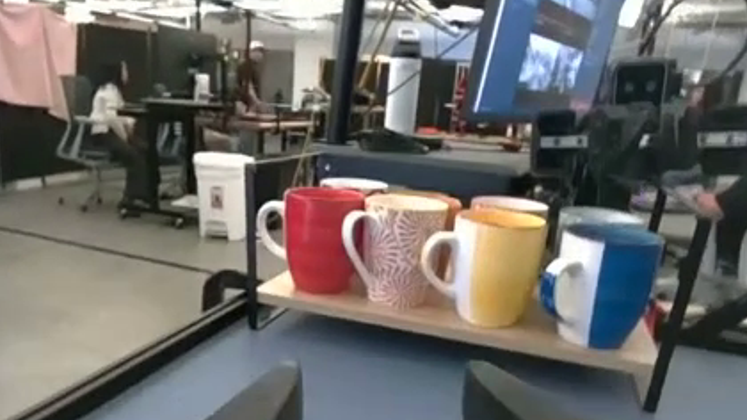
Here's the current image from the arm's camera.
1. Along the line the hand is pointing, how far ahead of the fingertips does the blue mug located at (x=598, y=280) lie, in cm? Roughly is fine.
37 cm
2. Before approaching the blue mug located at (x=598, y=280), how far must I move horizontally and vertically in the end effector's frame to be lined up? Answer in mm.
Right: 218 mm, then down: 109 mm
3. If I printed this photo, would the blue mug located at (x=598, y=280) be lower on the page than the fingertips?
No
